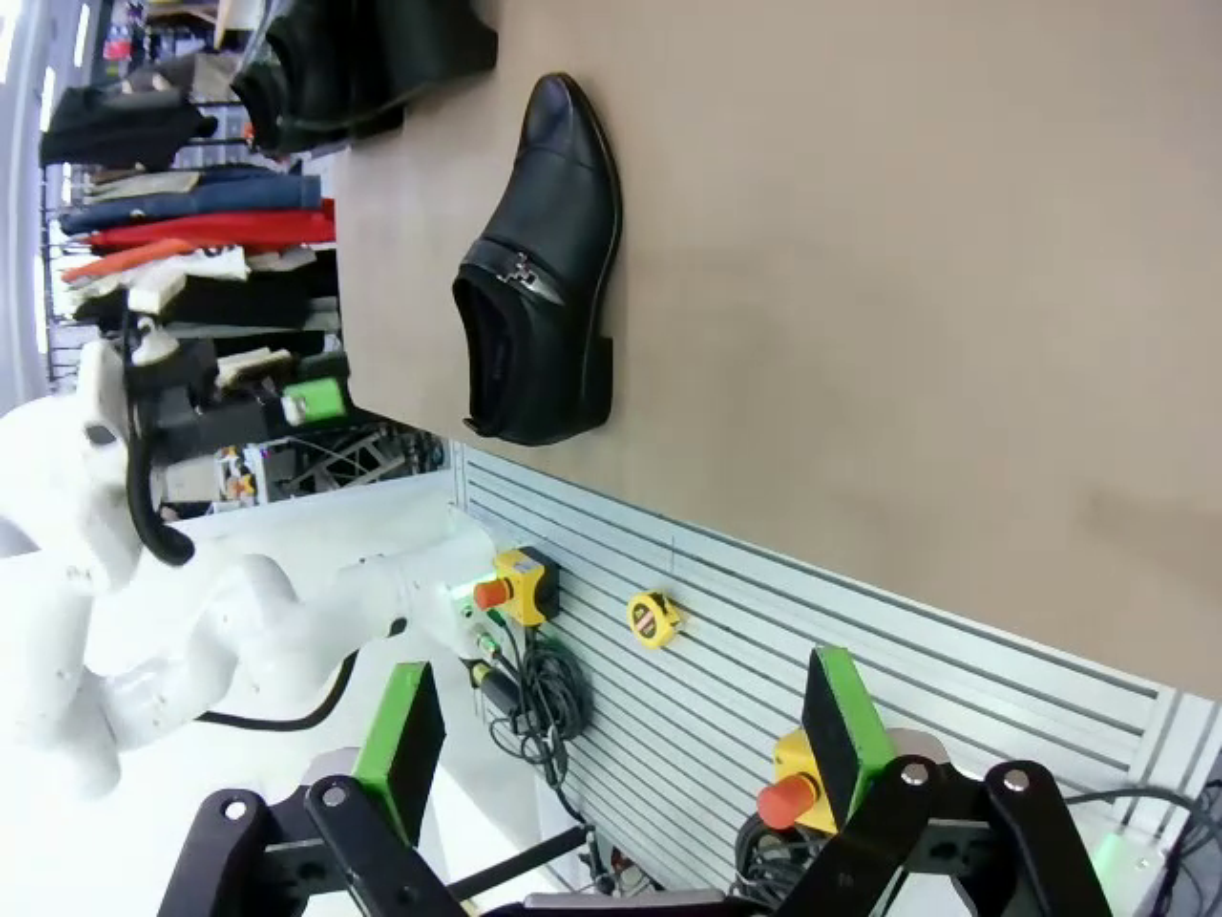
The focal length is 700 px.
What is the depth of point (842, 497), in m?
0.36
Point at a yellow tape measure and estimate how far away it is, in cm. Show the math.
Position in the image: (655, 619)
Edges: (638, 595), (668, 641)
Size in pixels = √((668 - 638)² + (641 - 595)²) = 55 px
Physical size ≈ 5.8 cm
Depth = focal length · physical size / size in pixels = 700 · 5.8 / 55 = 73.8 cm
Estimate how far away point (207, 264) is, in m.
1.48
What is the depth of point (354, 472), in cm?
354.8
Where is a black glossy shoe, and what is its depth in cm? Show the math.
Position in the image: (531, 276)
Edges: (468, 255), (611, 263)
Size in pixels = √((611 - 468)² + (263 - 255)²) = 143 px
Physical size ≈ 10.0 cm
Depth = focal length · physical size / size in pixels = 700 · 10.0 / 143 = 49.0 cm
